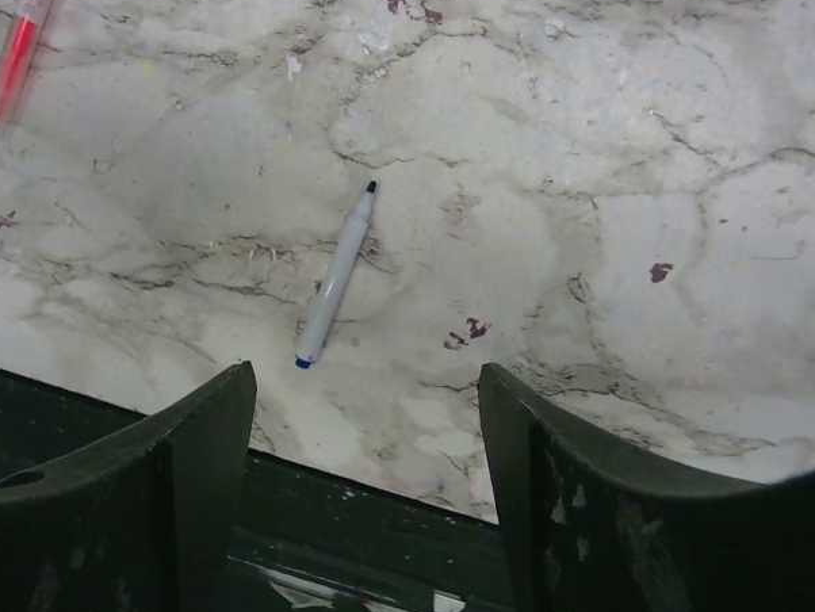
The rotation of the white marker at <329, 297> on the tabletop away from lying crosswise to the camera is 66°.
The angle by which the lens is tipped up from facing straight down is 16°.
